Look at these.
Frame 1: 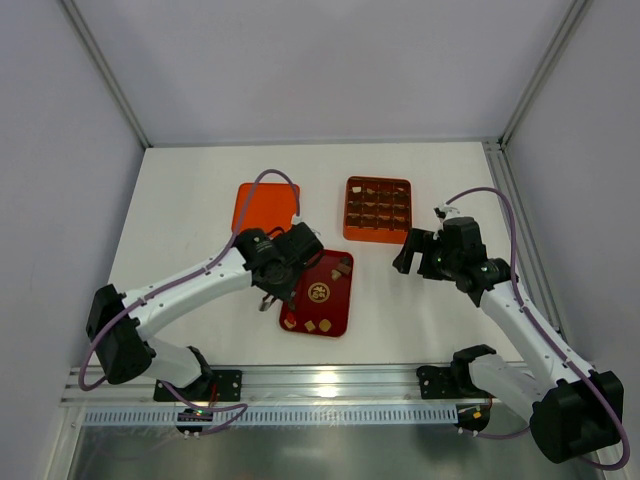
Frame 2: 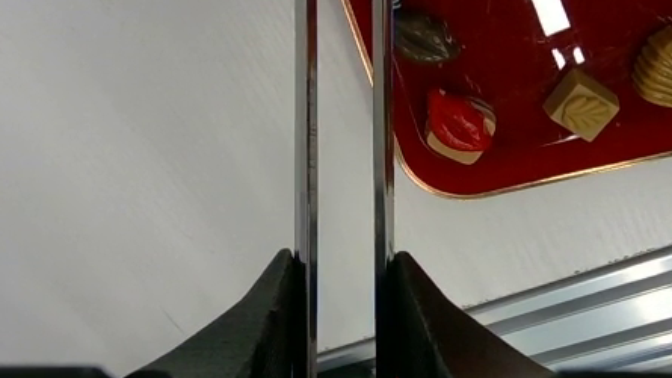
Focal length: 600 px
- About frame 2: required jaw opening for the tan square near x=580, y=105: 2.5 cm.
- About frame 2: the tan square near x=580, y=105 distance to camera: 23.4 cm.
